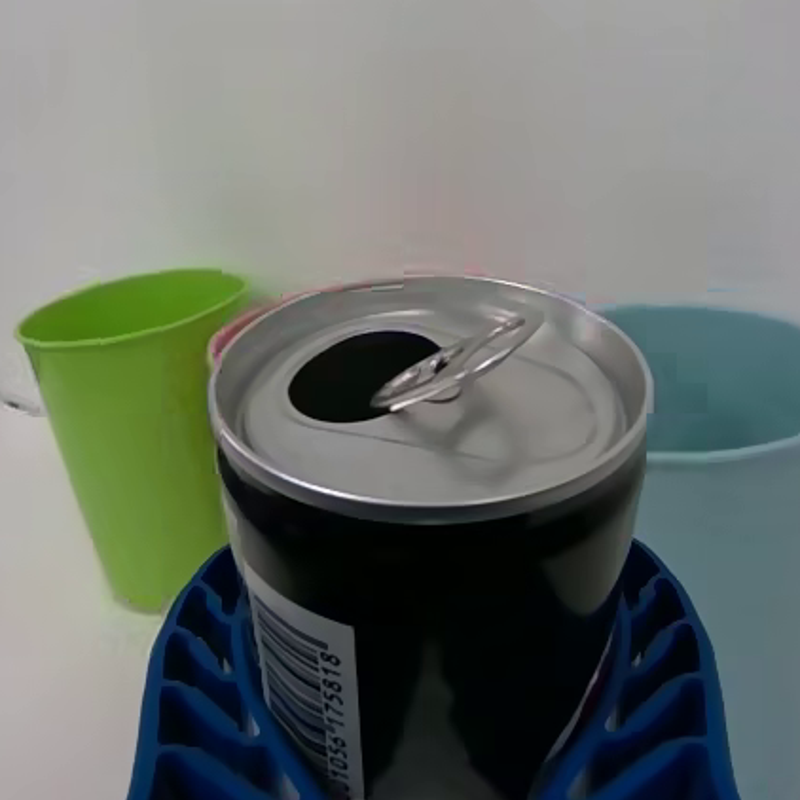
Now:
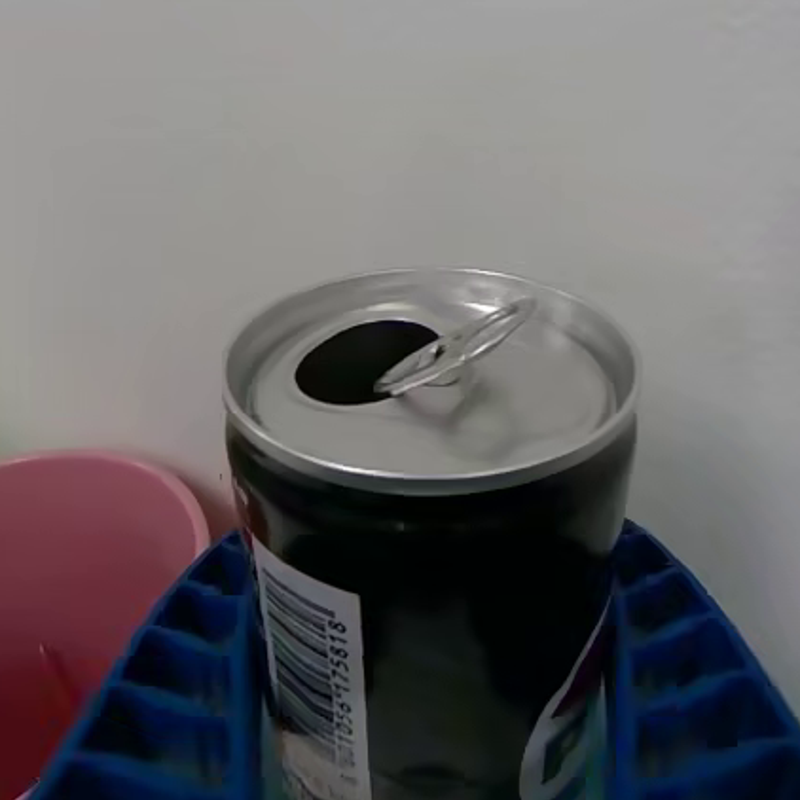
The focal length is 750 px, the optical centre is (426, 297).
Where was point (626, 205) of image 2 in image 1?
[723, 66]
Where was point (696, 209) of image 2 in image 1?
[755, 62]
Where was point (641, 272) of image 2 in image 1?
[731, 98]
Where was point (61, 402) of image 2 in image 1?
[369, 257]
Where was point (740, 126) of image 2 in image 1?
[772, 21]
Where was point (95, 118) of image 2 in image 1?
[438, 63]
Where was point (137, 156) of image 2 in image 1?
[460, 81]
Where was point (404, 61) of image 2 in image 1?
[616, 12]
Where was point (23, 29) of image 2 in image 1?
[403, 20]
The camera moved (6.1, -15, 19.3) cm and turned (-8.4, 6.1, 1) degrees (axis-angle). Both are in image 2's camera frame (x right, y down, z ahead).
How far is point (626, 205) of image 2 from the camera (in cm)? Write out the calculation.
Same point in image 1: (723, 66)
Lens distortion: small
With the camera's turn undone = (723, 66) rotated by (8.4, -6.1, -1) degrees = (643, -55)
Disparity in y = -55 - 205 = -260 px
Pixels from centre = -55 - 297 = -352 px
Depth = (focal length · move down - pixels from centre · move ahead) / disparity = (750 · (-15) - (-352) · 19.3) / (-260) = (-11250 - (-6793.6)) / (-260) = -4456.4 / (-260) = 17.1 cm
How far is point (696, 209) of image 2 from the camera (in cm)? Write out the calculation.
Same point in image 1: (755, 62)
Lens distortion: small
With the camera's turn undone = (755, 62) rotated by (8.4, -6.1, -1) degrees = (675, -58)
Disparity in y = -58 - 209 = -267 px
Pixels from centre = -58 - 297 = -355 px
Depth = (focal length · move down - pixels from centre · move ahead) / disparity = (750 · (-15) - (-355) · 19.3) / (-267) = (-11250 - (-6851.5)) / (-267) = -4398.5 / (-267) = 16.5 cm
